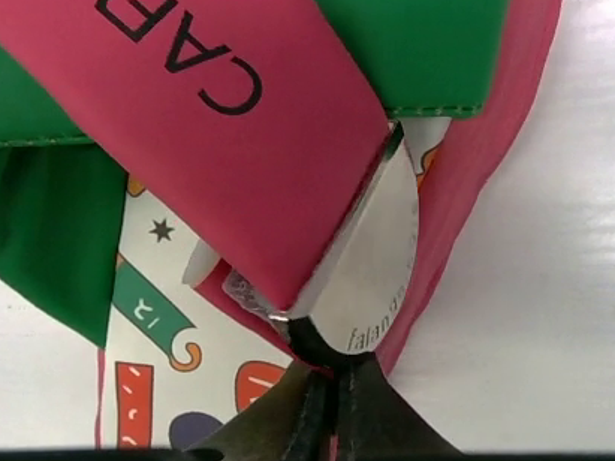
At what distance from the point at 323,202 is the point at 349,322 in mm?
23

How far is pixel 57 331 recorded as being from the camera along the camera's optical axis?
0.232 m

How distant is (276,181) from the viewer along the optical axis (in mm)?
100

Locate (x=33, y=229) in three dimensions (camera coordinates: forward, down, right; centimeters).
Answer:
(13.9, 0.0, -6.1)

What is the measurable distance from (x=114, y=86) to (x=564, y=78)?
0.113m

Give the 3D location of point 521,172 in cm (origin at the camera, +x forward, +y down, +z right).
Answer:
(16.0, -1.6, 5.9)

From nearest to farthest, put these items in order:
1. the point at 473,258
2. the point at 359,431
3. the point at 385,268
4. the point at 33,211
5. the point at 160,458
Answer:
the point at 160,458 → the point at 359,431 → the point at 385,268 → the point at 33,211 → the point at 473,258

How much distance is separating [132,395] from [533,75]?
0.139 metres

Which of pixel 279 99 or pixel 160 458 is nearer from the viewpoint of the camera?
pixel 160 458

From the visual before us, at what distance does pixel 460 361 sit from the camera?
18.2 centimetres

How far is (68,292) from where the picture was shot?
0.155m

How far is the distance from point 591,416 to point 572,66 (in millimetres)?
105

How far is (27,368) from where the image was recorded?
243 mm

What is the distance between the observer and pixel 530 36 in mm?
135

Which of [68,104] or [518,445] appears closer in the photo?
[68,104]

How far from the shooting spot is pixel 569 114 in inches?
6.01

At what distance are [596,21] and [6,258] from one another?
0.151 m

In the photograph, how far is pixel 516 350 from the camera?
0.573 ft

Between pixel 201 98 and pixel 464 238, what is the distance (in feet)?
0.331

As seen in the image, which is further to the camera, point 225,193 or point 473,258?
point 473,258

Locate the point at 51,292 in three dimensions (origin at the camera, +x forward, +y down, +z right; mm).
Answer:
(151, 16, -63)

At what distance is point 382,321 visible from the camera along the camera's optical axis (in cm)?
11.7

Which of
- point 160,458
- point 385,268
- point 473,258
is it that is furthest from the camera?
point 473,258
